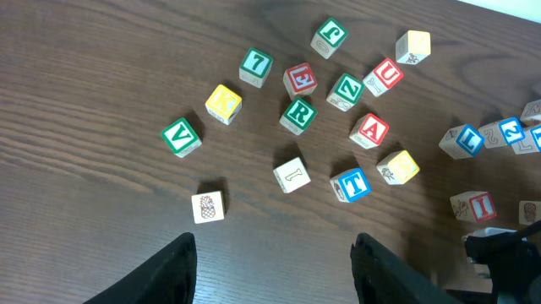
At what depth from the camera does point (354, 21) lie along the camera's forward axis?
0.370 meters

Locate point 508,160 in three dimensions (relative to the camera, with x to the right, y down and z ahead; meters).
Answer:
(0.320, 0.010, 0.368)

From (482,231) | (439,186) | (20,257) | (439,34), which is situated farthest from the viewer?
(439,34)

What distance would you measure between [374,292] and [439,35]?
0.422m

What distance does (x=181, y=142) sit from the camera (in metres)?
0.293

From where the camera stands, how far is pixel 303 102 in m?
0.315

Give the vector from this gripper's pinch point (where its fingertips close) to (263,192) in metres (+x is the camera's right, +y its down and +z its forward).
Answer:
(-0.010, 0.014, 0.230)

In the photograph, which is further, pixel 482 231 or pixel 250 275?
pixel 250 275

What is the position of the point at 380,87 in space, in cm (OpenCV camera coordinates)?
(13.4, -8.0, 33.8)

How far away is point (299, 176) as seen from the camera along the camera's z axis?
0.302m

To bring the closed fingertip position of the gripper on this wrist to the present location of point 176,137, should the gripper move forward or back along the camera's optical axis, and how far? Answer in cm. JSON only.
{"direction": "forward", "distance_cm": 19.7}

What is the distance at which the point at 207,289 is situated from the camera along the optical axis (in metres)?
0.304

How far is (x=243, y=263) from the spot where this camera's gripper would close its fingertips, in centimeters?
23.8

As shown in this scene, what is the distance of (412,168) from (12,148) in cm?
45.1

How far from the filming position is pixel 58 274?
0.289 m

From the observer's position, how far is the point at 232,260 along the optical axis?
311 millimetres

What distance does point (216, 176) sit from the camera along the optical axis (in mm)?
321

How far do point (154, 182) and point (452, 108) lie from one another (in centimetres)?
39.5

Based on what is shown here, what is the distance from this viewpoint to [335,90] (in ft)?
1.053

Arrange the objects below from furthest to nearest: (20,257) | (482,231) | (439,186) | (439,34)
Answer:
(439,34), (439,186), (20,257), (482,231)

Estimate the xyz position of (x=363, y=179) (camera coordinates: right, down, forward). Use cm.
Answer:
(10.3, 3.0, 31.0)

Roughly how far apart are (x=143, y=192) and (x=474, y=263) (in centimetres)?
33.9

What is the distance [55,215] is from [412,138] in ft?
1.417

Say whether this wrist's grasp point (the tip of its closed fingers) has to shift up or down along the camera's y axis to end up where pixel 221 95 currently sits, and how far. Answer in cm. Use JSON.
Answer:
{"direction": "up", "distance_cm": 9.6}

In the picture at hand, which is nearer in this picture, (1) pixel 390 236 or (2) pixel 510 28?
(1) pixel 390 236

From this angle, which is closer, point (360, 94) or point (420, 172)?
point (360, 94)

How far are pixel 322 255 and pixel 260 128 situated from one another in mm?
168
